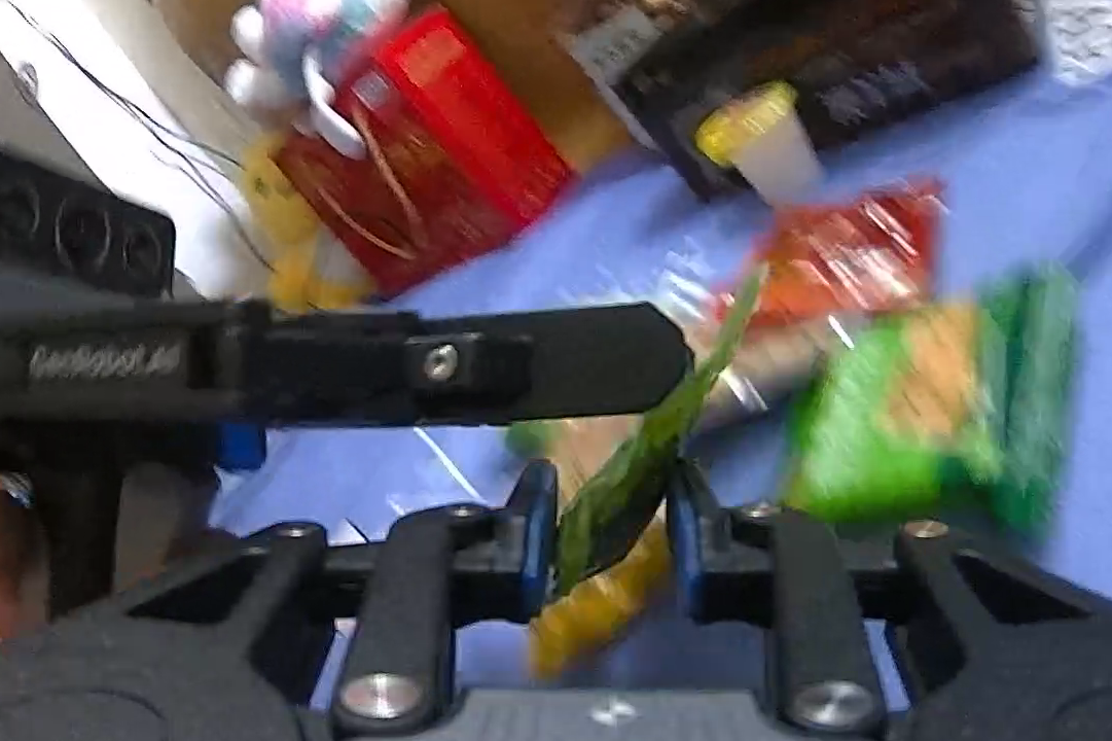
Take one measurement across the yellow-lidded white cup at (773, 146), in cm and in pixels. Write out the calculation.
Actual span ≈ 4.2 cm
Opposite edges: (719, 165), (808, 135)
Span in the image = √((808 − 719)² + (165 − 135)²) = 94 px
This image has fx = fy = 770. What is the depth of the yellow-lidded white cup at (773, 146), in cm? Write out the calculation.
Depth = focal length × actual span ÷ span in the image = 770 × 4.2 ÷ 94 = 34.4 cm
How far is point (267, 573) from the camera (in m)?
0.076
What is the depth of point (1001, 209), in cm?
21.7
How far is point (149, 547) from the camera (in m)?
0.151
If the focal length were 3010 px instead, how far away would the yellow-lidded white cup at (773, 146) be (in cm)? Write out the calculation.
Depth = focal length × actual span ÷ span in the image = 3010 × 4.2 ÷ 94 = 134.5 cm
